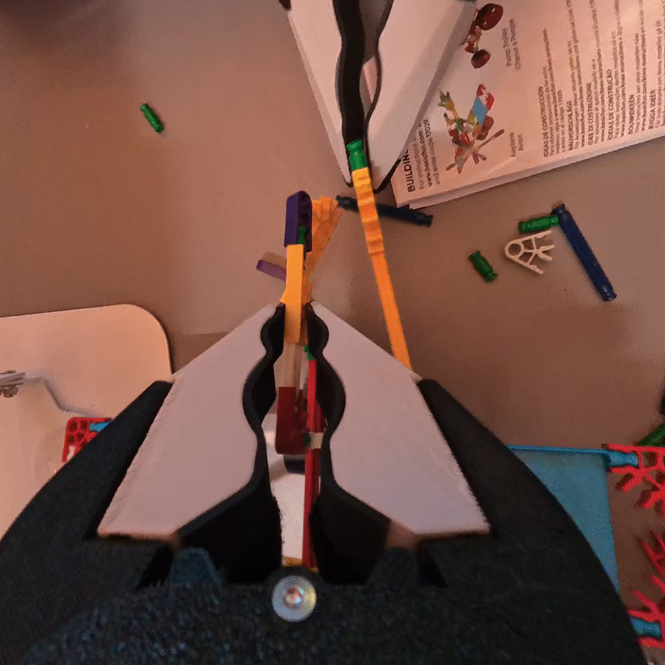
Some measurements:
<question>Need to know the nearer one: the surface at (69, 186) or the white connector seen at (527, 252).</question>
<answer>The white connector seen at (527, 252).</answer>
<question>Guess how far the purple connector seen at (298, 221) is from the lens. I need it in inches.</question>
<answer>6in.</answer>
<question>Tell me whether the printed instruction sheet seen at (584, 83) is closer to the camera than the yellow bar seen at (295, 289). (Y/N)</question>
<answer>N.</answer>
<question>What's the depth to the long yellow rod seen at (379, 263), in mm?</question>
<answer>162mm.</answer>
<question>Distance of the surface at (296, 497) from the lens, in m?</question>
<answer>0.25m.</answer>
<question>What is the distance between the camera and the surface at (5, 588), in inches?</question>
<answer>2in.</answer>
